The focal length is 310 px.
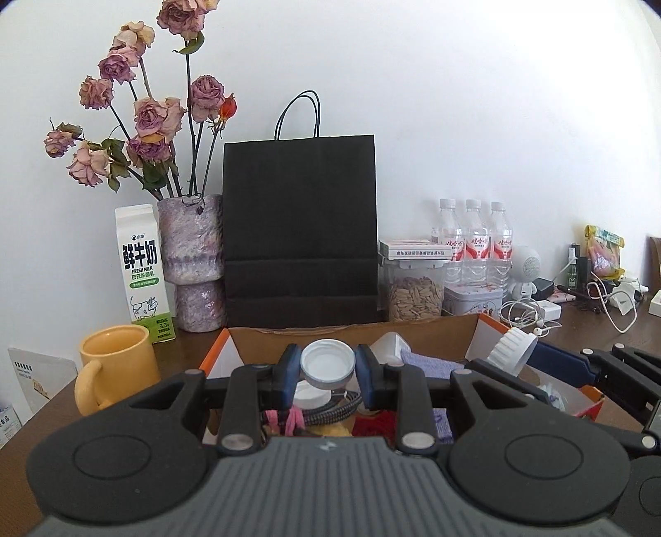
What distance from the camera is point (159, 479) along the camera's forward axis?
42 millimetres

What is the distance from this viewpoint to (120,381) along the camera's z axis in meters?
0.264

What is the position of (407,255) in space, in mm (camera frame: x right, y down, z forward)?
(113, -30, 436)

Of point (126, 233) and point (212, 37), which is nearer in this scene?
point (126, 233)

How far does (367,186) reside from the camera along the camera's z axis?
1.541 feet

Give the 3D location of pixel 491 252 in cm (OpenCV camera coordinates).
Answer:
(33.8, -4.9, 57.6)

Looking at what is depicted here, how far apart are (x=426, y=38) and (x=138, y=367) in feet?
2.642

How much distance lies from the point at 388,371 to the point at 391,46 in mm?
686

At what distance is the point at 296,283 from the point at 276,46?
502 millimetres

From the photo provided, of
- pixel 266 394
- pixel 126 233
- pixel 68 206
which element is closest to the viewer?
pixel 266 394

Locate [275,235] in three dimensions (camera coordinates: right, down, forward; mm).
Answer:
(-85, -65, 489)

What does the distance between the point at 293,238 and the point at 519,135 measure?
0.580 meters

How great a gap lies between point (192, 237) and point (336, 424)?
39.0cm

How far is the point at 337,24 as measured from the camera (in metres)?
0.507

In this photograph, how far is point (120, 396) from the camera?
0.870 ft

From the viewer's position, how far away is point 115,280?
594 millimetres

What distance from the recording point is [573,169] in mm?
590

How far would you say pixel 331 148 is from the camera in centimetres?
46.6

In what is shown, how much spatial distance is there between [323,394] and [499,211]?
56.4 cm

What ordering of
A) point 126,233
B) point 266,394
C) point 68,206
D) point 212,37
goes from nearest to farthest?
point 266,394
point 126,233
point 212,37
point 68,206

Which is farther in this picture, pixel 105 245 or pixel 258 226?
pixel 105 245

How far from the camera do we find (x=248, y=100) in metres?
0.537

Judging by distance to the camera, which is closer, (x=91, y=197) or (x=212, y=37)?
(x=212, y=37)
